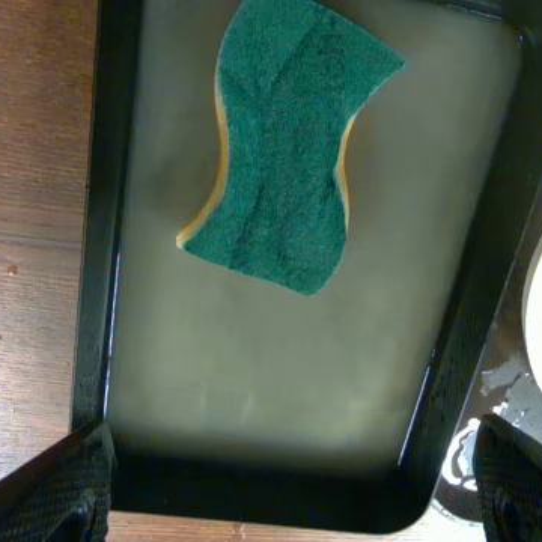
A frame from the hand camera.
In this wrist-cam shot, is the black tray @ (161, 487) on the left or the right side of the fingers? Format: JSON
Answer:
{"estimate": "left"}
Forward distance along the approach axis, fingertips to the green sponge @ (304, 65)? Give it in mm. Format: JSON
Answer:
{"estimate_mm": 143}
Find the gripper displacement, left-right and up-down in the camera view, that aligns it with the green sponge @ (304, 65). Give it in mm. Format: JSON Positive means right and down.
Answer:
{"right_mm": 3, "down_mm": -60}
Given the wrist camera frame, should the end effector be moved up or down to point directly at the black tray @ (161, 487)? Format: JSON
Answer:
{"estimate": "down"}
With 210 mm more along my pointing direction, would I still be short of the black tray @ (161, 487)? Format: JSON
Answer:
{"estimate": false}
